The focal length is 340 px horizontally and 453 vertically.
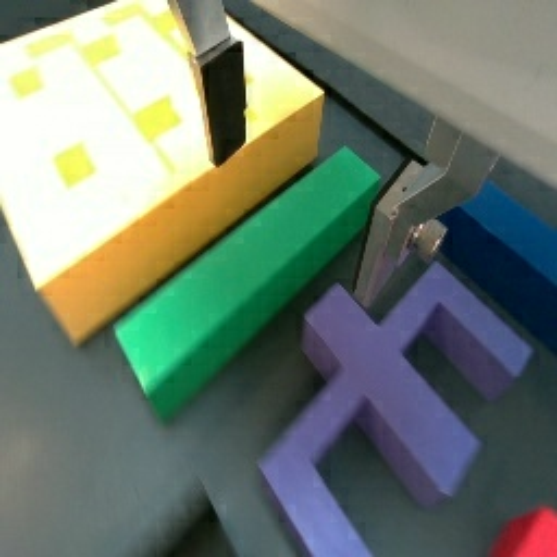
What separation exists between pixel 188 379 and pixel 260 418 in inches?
1.86

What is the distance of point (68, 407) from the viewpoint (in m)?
0.208

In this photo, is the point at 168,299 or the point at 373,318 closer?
the point at 168,299

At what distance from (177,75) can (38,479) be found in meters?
0.241

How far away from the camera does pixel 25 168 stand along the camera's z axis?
227 millimetres

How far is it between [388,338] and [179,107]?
20.0cm

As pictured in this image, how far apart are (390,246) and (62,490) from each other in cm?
19.8

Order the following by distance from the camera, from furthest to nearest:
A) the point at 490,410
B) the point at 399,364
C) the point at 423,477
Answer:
the point at 490,410
the point at 399,364
the point at 423,477

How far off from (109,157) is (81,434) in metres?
0.137

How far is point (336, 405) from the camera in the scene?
0.596ft

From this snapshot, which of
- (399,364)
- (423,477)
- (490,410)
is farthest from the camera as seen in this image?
(490,410)

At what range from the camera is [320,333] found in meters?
0.202

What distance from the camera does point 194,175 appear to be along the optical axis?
22.8 centimetres

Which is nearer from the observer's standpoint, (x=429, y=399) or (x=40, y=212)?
(x=429, y=399)

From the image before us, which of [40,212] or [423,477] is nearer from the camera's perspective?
[423,477]

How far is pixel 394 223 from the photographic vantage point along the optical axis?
11.4 centimetres

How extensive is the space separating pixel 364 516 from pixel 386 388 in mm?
54

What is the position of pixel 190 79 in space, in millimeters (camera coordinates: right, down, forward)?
(-69, -125, 283)

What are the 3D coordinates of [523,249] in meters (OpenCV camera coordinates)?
(0.169, -0.015, 0.227)

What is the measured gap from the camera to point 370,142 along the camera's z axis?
33.5cm

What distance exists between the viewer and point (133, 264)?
8.86 inches

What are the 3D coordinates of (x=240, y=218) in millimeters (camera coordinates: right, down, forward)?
(-26, -37, 281)

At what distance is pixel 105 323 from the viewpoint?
0.771ft
